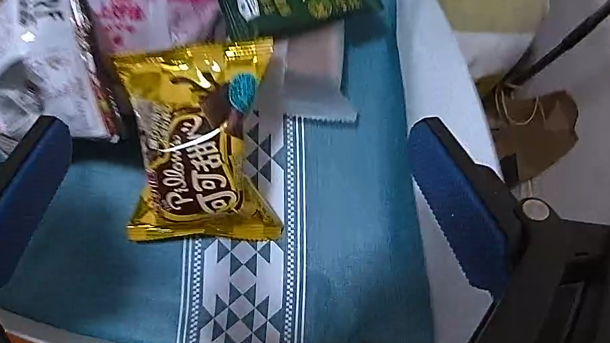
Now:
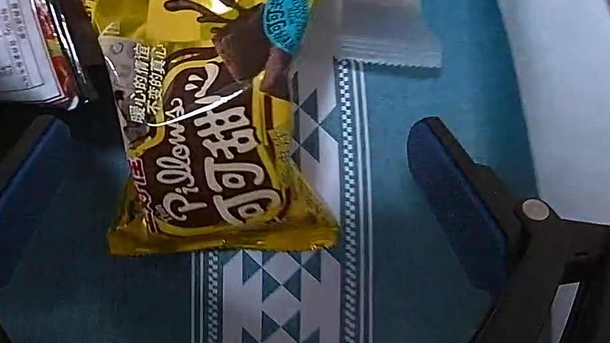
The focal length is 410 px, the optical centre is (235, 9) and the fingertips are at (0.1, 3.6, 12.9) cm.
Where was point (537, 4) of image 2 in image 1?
[424, 83]
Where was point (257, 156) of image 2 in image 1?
[222, 170]
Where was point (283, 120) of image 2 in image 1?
[238, 150]
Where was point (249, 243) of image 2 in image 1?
[222, 232]
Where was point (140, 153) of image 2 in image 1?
[154, 167]
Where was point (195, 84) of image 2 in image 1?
[187, 127]
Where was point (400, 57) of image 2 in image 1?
[329, 114]
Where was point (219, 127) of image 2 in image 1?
[200, 152]
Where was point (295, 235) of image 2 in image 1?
[251, 228]
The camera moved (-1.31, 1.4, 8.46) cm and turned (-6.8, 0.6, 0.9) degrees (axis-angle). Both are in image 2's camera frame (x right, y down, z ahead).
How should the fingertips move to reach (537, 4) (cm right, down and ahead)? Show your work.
In image 1: (424, 83)
Lens distortion: too large to triangulate
Estimated depth ≈ 12.6 cm
Right of the camera ≈ 11.6 cm
Down from the camera ≈ -0.2 cm
From the fingertips = (right, down, depth) − fingertips = (11.6, -0.2, 12.6) − (0.1, 3.6, 12.9) = (11.5, -3.8, -0.3) cm
Between the fingers? no
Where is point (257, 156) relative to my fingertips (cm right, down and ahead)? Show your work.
In image 1: (222, 170)
Lens distortion: too large to triangulate
Estimated depth ≈ 11.2 cm
Right of the camera ≈ 0.6 cm
Down from the camera ≈ 4.2 cm
From the fingertips = (right, down, depth) − fingertips = (0.6, 4.2, 11.2) − (0.1, 3.6, 12.9) = (0.5, 0.6, -1.7) cm
Between the fingers? yes
